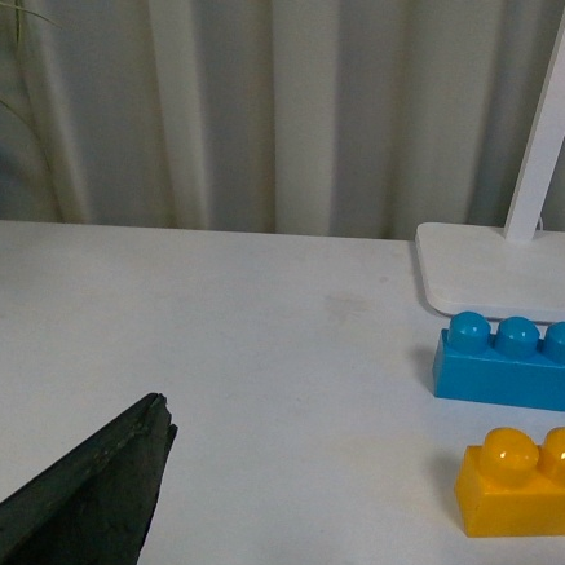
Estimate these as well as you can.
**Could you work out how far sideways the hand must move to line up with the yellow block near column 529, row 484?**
8.9 centimeters to the right

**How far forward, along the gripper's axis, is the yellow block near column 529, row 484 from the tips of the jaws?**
approximately 9.9 centimeters

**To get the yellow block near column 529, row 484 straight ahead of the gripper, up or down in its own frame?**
down

